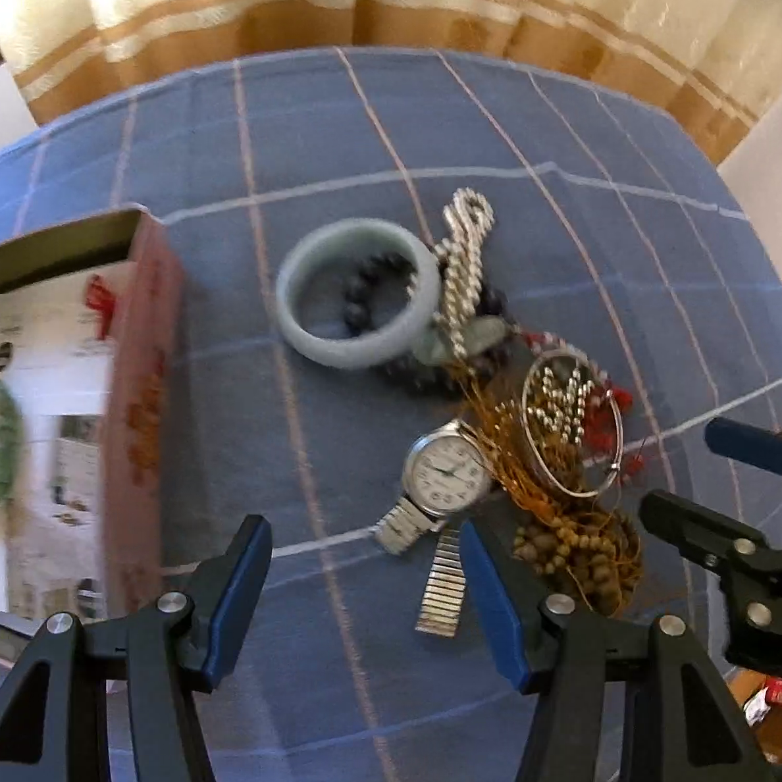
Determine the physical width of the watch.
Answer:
Best guess: 29mm.
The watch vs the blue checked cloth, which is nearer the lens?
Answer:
I'd say the watch.
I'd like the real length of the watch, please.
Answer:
Somewhere around 51mm.
